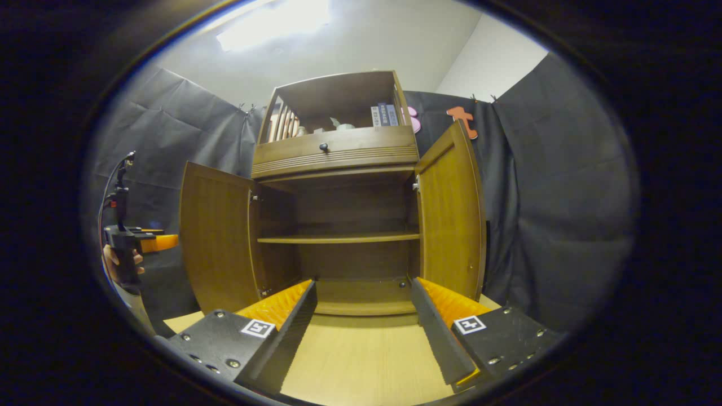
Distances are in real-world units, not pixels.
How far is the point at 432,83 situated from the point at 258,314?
2918 mm

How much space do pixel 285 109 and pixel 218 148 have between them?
0.435 metres

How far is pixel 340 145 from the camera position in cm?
53.6

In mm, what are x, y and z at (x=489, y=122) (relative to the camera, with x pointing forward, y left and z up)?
(884, -873, 660)

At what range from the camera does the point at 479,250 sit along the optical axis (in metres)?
0.214

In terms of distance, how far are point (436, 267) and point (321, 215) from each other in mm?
631

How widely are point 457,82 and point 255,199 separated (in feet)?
7.807

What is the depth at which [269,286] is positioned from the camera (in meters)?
0.566

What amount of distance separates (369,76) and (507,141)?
97.9 centimetres

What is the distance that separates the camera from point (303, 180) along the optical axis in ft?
1.871

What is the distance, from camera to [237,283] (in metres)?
0.410

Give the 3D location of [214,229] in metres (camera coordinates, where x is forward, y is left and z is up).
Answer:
(0.371, 0.406, -0.068)

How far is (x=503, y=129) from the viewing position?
854 millimetres

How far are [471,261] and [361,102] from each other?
0.965m

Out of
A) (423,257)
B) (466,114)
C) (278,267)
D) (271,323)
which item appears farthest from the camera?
(466,114)

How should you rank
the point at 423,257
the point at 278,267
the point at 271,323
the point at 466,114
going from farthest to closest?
the point at 466,114, the point at 278,267, the point at 423,257, the point at 271,323

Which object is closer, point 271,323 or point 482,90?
point 271,323

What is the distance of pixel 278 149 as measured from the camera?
54.4 centimetres

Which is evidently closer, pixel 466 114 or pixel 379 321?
pixel 379 321

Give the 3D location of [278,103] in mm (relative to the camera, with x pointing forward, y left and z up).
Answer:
(785, 473, 667)

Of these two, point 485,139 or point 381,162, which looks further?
point 485,139

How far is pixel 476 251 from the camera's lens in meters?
0.222

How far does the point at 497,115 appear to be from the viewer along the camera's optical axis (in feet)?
2.872
